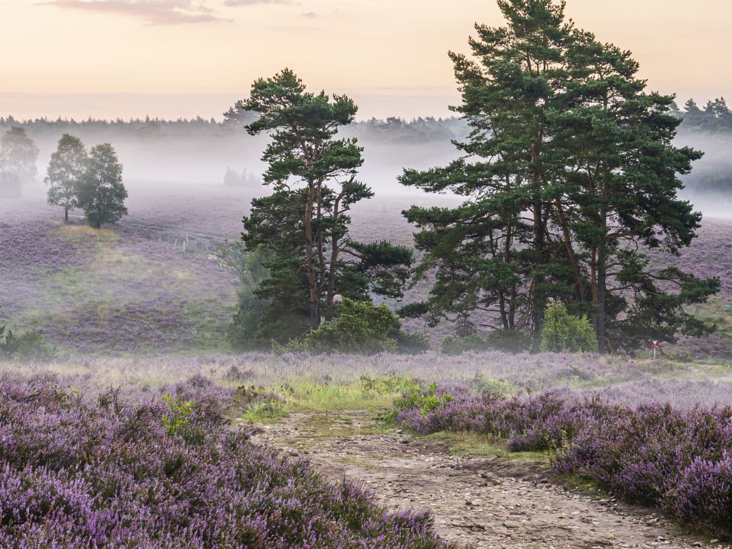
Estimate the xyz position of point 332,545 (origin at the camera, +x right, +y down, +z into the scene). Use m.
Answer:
(-0.25, 1.72, 5.54)

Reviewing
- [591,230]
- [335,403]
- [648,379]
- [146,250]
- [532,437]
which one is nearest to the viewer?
[532,437]

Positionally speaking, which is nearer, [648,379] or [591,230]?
[648,379]

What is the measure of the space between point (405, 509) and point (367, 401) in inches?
310

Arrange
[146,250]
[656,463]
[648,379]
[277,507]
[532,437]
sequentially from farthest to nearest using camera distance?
[146,250], [648,379], [532,437], [656,463], [277,507]

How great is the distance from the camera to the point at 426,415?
12.9 meters

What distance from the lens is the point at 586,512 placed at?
8.71 metres

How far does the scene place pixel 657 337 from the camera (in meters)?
42.9

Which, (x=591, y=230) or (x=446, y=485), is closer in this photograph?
(x=446, y=485)

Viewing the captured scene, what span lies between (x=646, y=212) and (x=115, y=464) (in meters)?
36.0

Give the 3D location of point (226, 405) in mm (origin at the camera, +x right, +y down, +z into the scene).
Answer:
(-2243, 2060, 13167)

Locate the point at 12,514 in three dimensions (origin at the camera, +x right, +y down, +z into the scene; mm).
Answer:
(-2177, 1488, 4949)

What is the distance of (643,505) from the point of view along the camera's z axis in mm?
8992

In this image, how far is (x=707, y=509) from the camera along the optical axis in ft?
26.7

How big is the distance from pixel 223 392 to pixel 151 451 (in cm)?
752

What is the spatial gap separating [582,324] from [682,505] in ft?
79.0

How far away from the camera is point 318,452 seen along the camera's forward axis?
36.6 ft

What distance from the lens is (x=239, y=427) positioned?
11.1 metres

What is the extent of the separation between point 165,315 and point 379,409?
4035 centimetres

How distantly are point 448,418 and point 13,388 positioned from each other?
613 centimetres

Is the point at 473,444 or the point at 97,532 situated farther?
the point at 473,444

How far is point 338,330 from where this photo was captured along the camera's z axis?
31781 millimetres

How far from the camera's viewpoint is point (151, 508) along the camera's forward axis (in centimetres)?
560
